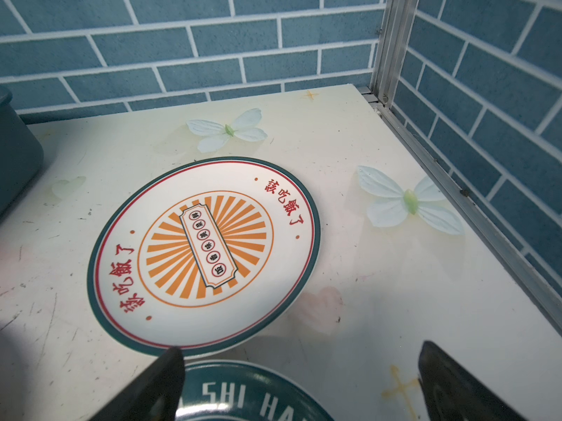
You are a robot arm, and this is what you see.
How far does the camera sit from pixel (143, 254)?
20.7 cm
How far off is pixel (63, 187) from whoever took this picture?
28.0 cm
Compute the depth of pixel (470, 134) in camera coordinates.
28.2 cm
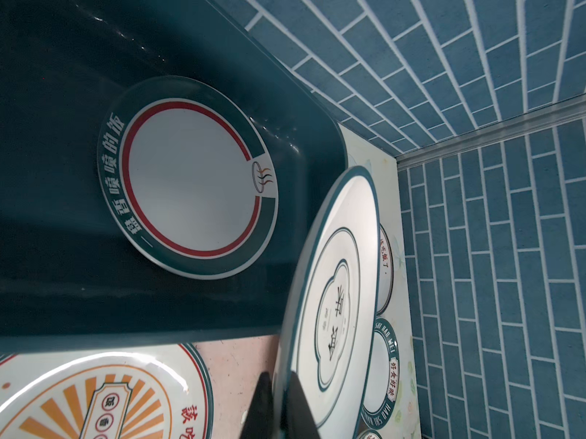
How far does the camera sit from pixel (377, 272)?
22.3 cm
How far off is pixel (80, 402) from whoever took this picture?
15.8 cm
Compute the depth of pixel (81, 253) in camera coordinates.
17.1 cm
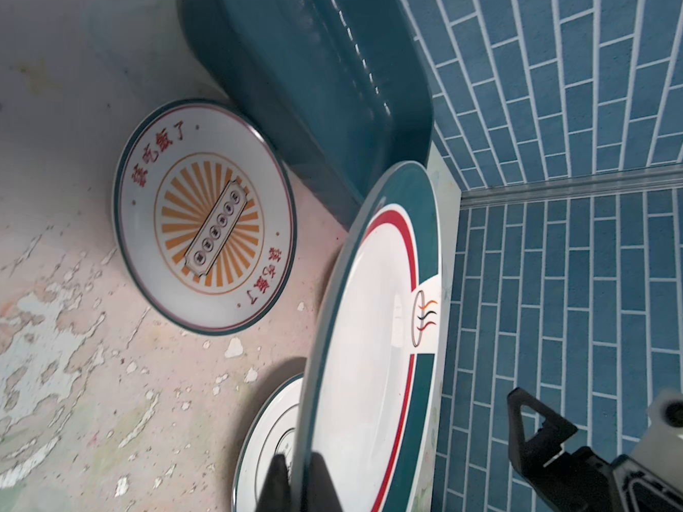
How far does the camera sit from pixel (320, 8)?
41.1 cm
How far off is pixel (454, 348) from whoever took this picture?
89.8 cm
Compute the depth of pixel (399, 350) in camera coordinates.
20.6 cm
